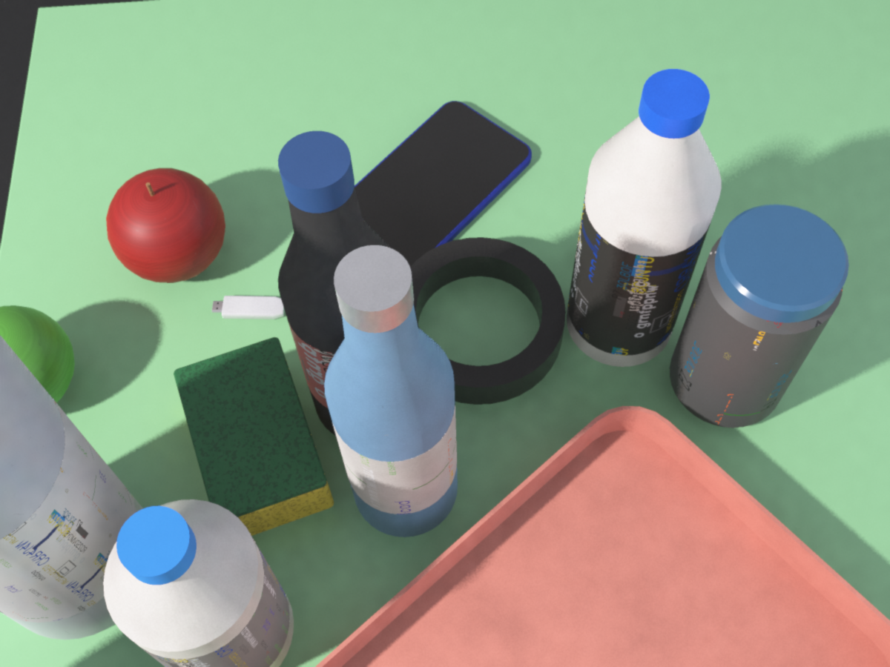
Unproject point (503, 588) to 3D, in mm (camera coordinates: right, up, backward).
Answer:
(32, -140, -580)

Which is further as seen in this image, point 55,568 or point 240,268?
point 240,268

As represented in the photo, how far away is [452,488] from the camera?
58.2 centimetres

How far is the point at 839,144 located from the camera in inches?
28.44

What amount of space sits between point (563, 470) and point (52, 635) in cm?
29.3

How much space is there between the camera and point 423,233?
685mm

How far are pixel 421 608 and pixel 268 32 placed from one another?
44.2 cm

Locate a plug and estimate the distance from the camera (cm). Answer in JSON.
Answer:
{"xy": [249, 307], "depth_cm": 66.4}

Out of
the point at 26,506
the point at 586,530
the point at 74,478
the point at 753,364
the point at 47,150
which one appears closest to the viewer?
the point at 26,506

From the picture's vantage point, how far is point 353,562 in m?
0.592

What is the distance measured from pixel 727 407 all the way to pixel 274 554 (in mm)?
267

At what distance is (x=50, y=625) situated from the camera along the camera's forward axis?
54.6 cm

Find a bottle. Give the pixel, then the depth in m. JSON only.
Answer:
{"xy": [644, 224], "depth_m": 0.517}

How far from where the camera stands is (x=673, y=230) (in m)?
0.518

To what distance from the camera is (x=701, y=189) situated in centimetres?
51.2

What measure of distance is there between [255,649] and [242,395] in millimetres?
146

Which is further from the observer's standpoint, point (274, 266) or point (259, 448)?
point (274, 266)

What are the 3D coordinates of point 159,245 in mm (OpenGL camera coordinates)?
(-170, 52, -630)

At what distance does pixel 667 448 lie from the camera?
61.1 centimetres
